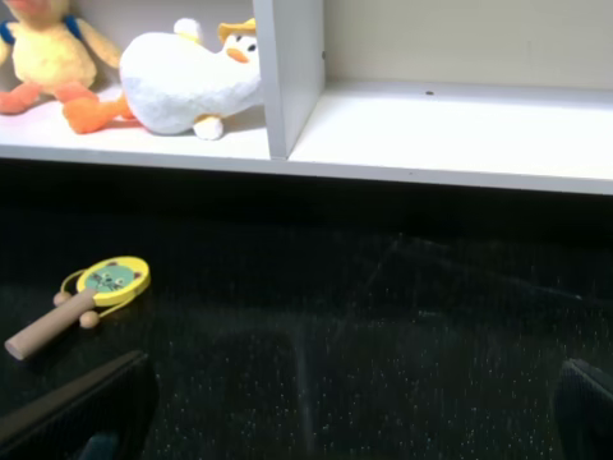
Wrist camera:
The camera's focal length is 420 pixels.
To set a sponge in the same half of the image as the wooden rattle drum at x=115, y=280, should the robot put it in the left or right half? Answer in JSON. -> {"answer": "left"}
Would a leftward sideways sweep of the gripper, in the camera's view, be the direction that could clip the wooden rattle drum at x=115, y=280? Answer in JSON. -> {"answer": "yes"}
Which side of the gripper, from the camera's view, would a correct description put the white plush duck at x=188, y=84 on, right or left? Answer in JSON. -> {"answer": "left"}
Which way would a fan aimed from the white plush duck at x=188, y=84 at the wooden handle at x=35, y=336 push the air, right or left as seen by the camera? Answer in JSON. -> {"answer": "left"}
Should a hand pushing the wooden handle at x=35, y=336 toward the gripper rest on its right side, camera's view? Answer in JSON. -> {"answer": "no"}
